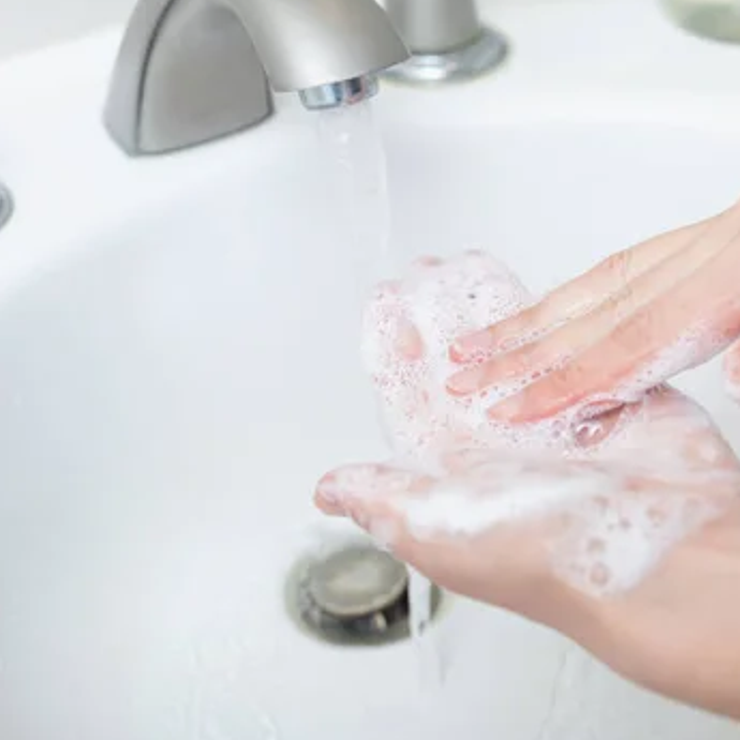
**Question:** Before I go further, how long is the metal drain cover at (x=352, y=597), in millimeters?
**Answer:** It measures roughly 45 millimeters.

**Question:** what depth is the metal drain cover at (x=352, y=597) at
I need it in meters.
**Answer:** About 0.629 meters.

